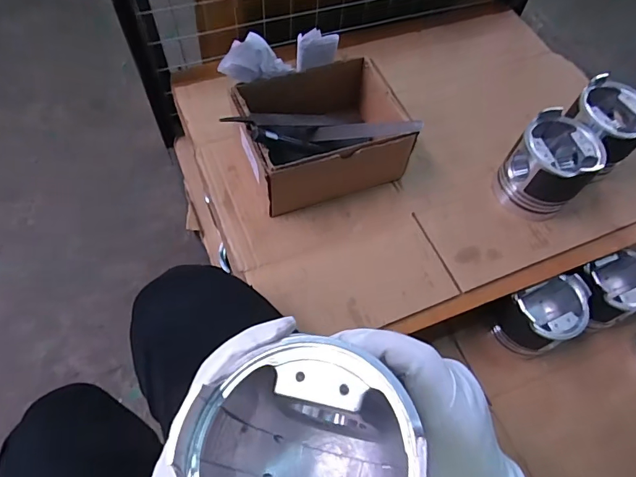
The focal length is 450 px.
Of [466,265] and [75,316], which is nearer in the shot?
[466,265]

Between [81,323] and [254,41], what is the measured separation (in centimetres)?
60.4

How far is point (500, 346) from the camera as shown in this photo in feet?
2.06

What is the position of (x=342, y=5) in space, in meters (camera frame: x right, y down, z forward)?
(0.040, -0.378, 0.726)

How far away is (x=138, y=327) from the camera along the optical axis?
40.9 centimetres

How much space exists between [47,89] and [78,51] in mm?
134

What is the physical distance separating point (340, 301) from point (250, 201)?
0.18 metres

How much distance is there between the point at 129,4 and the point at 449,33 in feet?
1.74

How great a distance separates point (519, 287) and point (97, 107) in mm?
1018

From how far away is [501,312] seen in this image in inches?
23.18

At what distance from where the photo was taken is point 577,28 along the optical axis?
1.39 meters

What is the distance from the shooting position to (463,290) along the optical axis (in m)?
0.54

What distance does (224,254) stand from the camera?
0.56m

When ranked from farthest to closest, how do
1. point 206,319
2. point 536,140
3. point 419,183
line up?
point 419,183 → point 536,140 → point 206,319

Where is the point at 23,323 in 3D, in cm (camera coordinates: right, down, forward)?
(-53.3, 15.4, 80.8)

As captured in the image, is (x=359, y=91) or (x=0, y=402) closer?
(x=359, y=91)

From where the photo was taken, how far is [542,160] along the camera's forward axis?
53.0cm

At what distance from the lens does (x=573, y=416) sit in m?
0.59

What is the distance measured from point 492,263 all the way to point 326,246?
0.692 feet

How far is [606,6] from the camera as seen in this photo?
1360 mm

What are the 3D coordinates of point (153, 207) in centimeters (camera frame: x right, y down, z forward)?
(-34.2, -6.4, 92.9)

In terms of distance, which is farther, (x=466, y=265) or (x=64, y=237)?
(x=64, y=237)

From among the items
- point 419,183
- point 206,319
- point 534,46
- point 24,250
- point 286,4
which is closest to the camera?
point 206,319
